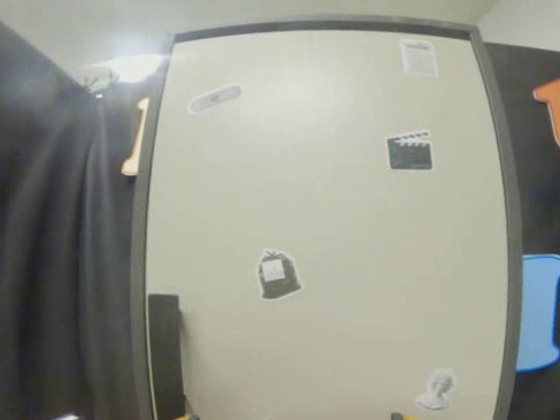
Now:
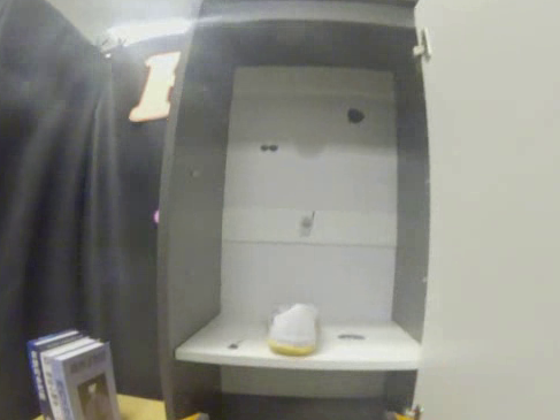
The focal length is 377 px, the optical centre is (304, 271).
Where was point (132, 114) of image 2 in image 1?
[126, 165]
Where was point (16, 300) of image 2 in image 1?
[12, 364]
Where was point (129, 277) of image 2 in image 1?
[130, 341]
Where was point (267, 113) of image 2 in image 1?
hidden
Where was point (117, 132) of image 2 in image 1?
[111, 185]
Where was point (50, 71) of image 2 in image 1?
[34, 121]
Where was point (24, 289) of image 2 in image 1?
[23, 354]
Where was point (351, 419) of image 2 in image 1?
out of view
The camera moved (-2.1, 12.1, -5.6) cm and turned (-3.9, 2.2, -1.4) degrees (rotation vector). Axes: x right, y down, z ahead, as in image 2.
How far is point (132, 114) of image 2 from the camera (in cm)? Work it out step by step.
In image 1: (126, 165)
Lens distortion: too large to triangulate
Depth ≈ 98.5 cm
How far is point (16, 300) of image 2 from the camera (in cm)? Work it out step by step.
In image 1: (12, 364)
Lens distortion: too large to triangulate
Depth ≈ 75.0 cm
